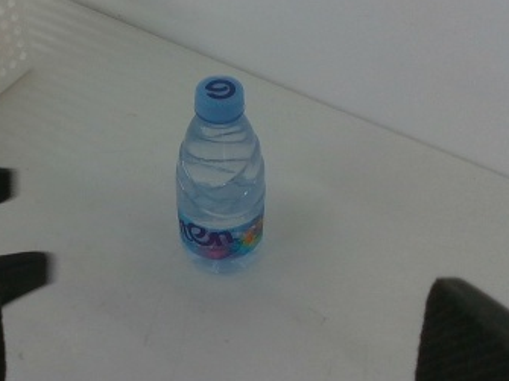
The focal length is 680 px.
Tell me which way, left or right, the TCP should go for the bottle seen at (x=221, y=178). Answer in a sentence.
To reach the bottle seen at (x=221, y=178), the hand has to go right.
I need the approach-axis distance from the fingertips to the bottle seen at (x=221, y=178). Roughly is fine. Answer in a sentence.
The fingertips would draw even with the bottle seen at (x=221, y=178) after a forward move of 32cm.
